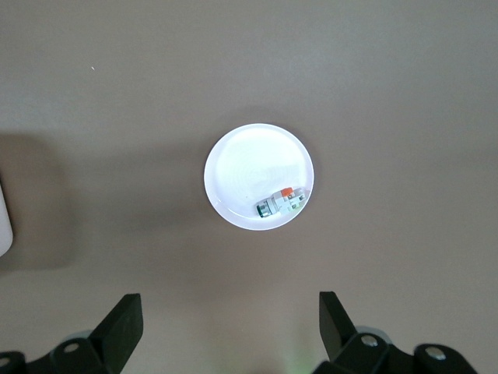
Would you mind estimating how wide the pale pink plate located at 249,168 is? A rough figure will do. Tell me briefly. Approximately 19 centimeters.
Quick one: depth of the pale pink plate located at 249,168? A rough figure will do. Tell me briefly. It's roughly 51 centimeters from the lens.
